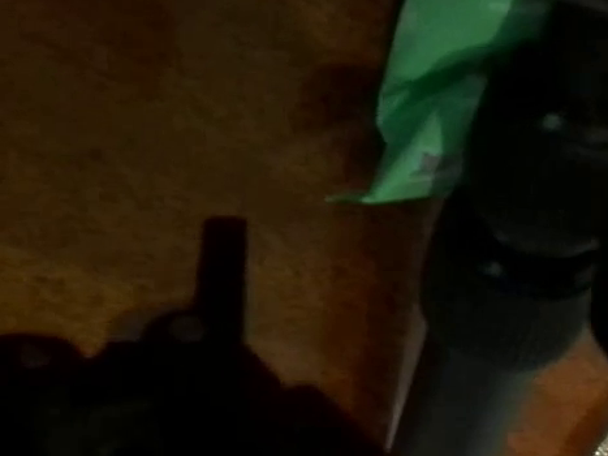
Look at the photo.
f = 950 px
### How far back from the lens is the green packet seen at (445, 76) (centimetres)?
Looks like 18.2 cm.

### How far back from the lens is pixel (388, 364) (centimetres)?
Looks like 26.4 cm.

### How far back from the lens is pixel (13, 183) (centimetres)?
Looks like 18.7 cm.

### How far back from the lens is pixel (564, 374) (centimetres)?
Looks like 29.3 cm.

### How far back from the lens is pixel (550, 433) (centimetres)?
Looks like 31.4 cm.

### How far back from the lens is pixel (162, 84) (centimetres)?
Looks like 18.2 cm.

